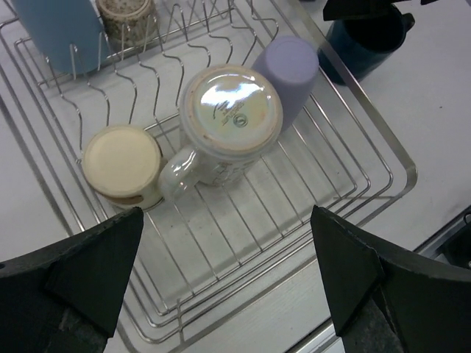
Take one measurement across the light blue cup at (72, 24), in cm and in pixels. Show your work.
True span ~ 7.1 cm
Edge pixels: (34, 43), (95, 14)
Apparent span = sqrt((95 - 34)**2 + (43 - 14)**2) = 68 px
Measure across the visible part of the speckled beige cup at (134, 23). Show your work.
True span ~ 6.1 cm
Edge pixels: (104, 23), (157, 23)
Apparent span = 157 - 104 = 53 px
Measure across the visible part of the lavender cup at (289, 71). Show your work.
True span ~ 6.7 cm
Edge pixels: (274, 40), (304, 103)
Apparent span = sqrt((304 - 274)**2 + (103 - 40)**2) = 70 px
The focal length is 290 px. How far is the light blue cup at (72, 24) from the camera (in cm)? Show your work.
Distance = focal length * true span / apparent span = 290 * 7.1 / 68 = 30.3 cm
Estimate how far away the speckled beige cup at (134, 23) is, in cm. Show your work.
Distance = focal length * true span / apparent span = 290 * 6.1 / 53 = 33.4 cm
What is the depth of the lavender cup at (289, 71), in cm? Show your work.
Distance = focal length * true span / apparent span = 290 * 6.7 / 70 = 27.8 cm
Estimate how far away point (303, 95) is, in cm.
28.3
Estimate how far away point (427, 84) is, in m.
0.456
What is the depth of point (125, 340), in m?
0.214
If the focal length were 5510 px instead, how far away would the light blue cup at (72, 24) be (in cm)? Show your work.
Distance = focal length * true span / apparent span = 5510 * 7.1 / 68 = 575.3 cm
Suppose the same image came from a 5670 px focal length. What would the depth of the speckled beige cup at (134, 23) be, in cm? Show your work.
Distance = focal length * true span / apparent span = 5670 * 6.1 / 53 = 652.6 cm
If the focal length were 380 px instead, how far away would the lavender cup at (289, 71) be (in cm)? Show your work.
Distance = focal length * true span / apparent span = 380 * 6.7 / 70 = 36.4 cm
